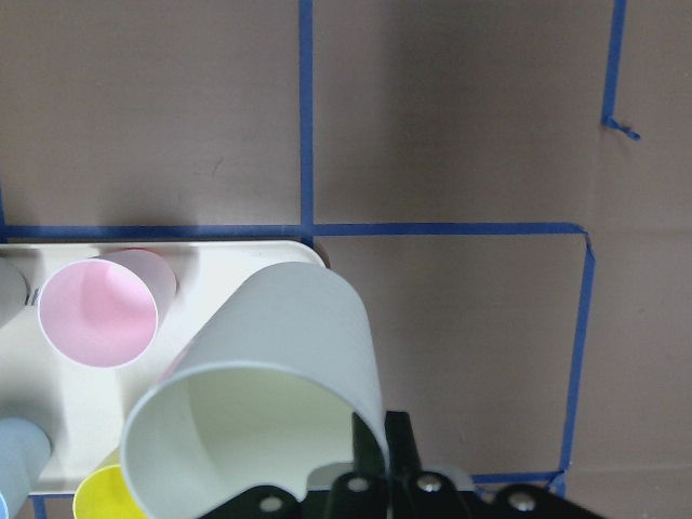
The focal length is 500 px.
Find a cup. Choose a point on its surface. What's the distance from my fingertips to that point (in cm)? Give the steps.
Where the fingertips would meet: at (387, 441), depth ≈ 16.0 cm
Cup: at (104, 305), depth ≈ 38.0 cm
Ahead = object depth − fingertip depth = 38.0 − 16.0 = 22.0 cm
Right of the fingertips ≈ -19.7 cm
Down from the fingertips ≈ -2.4 cm
Distance = √(ahead² + right² + down²) = √(22.0² + (-19.7)² + (-2.4)²) = 29.6 cm
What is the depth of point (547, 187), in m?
0.41
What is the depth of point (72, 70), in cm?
36.4
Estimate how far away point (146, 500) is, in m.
0.15
